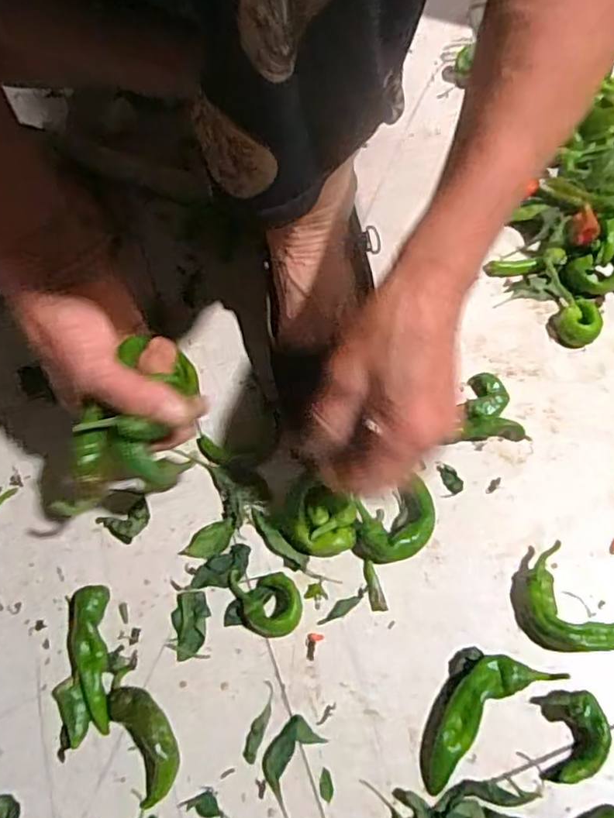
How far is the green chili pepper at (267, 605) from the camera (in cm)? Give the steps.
Edges: (231, 605), (303, 605)
True size ≈ 4.8 cm
Size in pixels = 303 - 231 = 72 px
Focal length ≈ 610 px
Depth = focal length × true size / size in pixels = 610 × 4.8 / 72 = 40.7 cm
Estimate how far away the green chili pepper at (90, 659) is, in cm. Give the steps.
Edges: (98, 585), (98, 731)
True size ≈ 9.4 cm
Size in pixels = 731 - 585 = 146 px
Depth = focal length × true size / size in pixels = 610 × 9.4 / 146 = 39.3 cm
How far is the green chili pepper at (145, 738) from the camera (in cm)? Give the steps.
Edges: (119, 686), (161, 801)
True size ≈ 7.6 cm
Size in pixels = √((161 - 119)² + (801 - 686)²) = 122 px
Depth = focal length × true size / size in pixels = 610 × 7.6 / 122 = 38.0 cm
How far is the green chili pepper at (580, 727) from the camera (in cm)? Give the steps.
Edges: (571, 691), (571, 784)
True size ≈ 5.7 cm
Size in pixels = 784 - 691 = 93 px
Depth = focal length × true size / size in pixels = 610 × 5.7 / 93 = 37.4 cm
